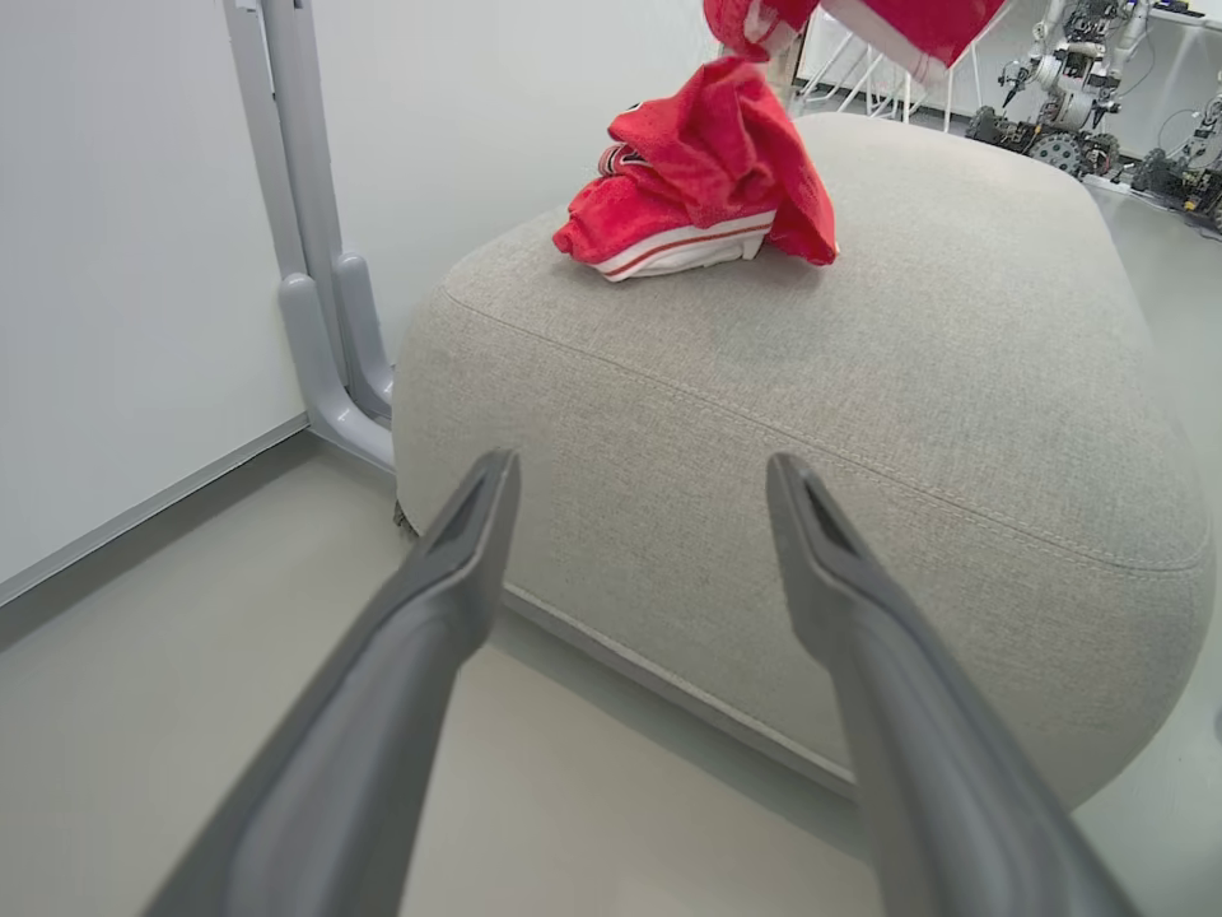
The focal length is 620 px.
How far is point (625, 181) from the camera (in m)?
0.41
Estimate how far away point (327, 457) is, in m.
0.75
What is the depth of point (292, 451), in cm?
75.1
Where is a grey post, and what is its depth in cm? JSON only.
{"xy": [318, 255], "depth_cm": 64.6}
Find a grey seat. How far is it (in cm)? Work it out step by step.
Location: (825, 383)
Edge pixels: (504, 234), (1208, 629)
Size in pixels = √((1208 - 504)² + (629 - 234)²) = 807 px
Physical size ≈ 51.1 cm
Depth = focal length × physical size / size in pixels = 620 × 51.1 / 807 = 39.3 cm
